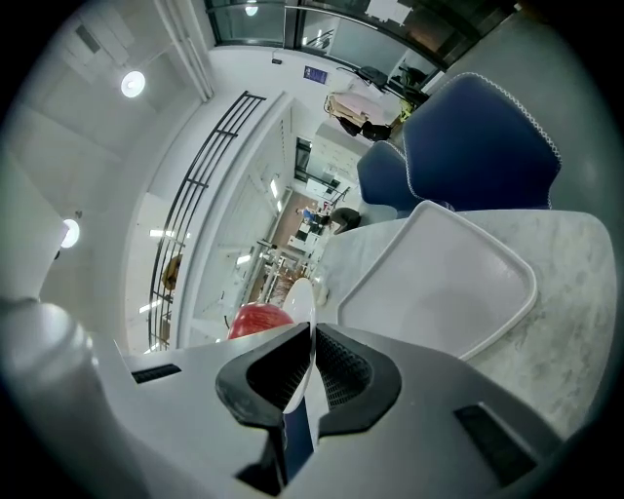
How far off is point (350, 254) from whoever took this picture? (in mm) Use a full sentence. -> The camera sees point (350, 254) at a depth of 477 mm.
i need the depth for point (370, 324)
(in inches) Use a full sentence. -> The z-distance from the camera to point (370, 324) is 10.1 in.
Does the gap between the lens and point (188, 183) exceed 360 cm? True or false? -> false
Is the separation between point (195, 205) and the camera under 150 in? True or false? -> true
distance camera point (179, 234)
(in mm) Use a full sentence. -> The depth of point (179, 234) is 2001 mm.
